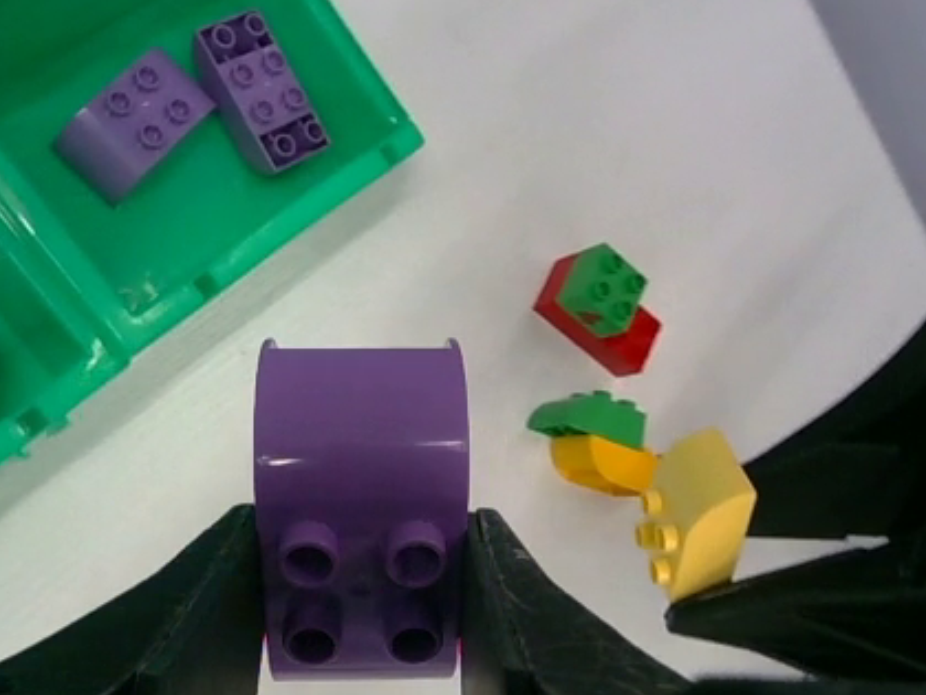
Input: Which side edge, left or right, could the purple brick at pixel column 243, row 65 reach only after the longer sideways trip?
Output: Right
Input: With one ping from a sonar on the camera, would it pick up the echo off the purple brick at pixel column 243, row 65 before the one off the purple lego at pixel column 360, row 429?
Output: No
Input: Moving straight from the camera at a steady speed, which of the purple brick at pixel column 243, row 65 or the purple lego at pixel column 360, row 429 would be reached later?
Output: The purple brick
